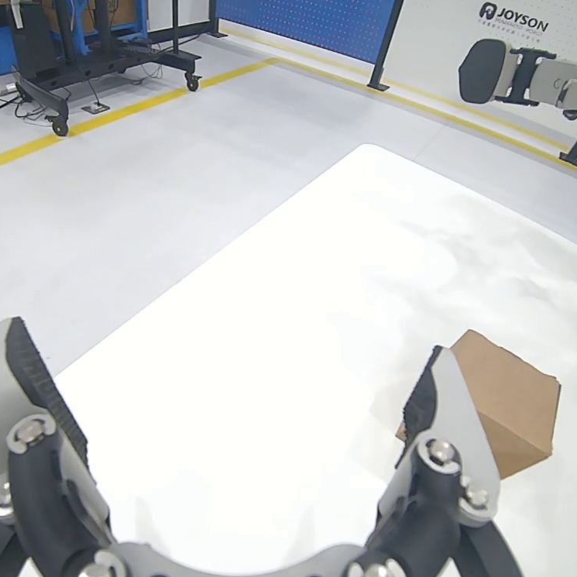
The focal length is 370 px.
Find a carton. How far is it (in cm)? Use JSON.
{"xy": [511, 397], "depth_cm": 27.6}
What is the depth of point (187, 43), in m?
2.967
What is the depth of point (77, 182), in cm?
155.9
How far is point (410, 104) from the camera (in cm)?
265.6
